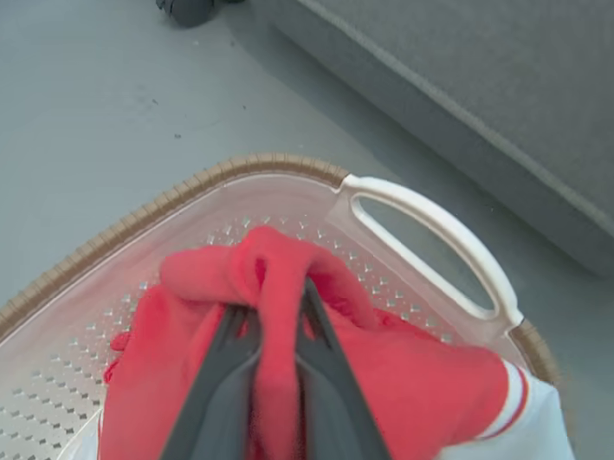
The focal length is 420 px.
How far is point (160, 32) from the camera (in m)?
0.478
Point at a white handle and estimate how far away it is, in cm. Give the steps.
Position in the image: (499, 319)
Endpoints: (364, 177), (517, 324)
Span in pixels = √((517 − 364)² + (324 − 177)²) = 212 px
Physical span ≈ 10.4 cm
Depth = focal length × physical span / span in pixels = 420 × 10.4 / 212 = 20.6 cm
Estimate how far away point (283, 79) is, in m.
0.458
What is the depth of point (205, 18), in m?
0.484
